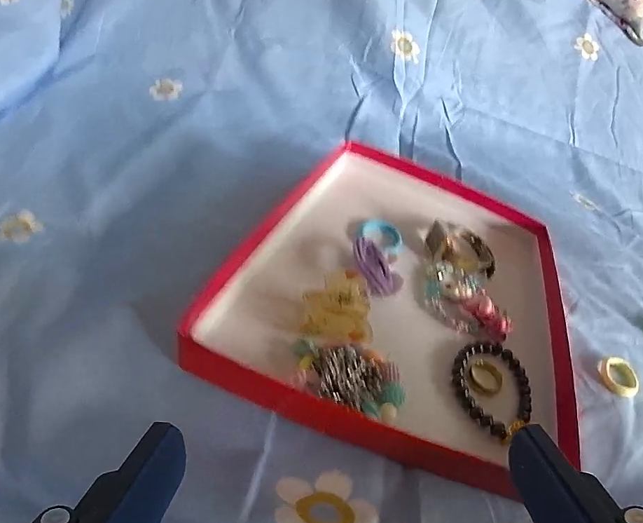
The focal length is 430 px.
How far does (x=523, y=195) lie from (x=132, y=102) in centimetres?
49.5

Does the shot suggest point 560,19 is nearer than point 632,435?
No

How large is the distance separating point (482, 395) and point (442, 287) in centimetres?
9.0

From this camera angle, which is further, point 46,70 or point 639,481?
point 46,70

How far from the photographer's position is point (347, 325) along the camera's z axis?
235 millimetres

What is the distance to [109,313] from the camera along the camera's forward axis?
238 mm

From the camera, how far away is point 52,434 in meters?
0.173

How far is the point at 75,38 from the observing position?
0.544m

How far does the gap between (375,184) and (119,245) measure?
0.234m

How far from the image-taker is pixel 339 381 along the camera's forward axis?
0.206m

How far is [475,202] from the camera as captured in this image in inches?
15.60

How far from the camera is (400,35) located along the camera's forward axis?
53.1 centimetres

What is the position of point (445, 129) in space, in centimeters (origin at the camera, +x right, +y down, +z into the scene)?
(16.5, -18.3, 55.4)

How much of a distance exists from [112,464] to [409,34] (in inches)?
23.20

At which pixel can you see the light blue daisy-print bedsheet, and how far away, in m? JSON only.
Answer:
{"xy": [156, 240], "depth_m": 0.299}

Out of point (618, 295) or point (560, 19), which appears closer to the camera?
point (618, 295)

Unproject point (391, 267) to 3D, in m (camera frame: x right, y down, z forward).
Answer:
(0.050, 0.004, 0.307)

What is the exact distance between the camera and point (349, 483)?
0.176 m
